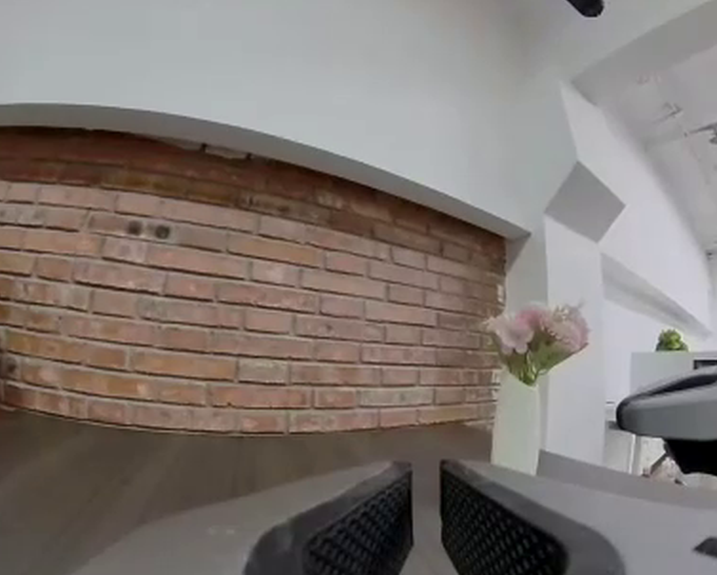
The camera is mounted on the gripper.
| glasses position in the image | not found |
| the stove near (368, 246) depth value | no stove in view |
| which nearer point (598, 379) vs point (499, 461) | point (499, 461) |
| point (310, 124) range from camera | 69.5 centimetres |
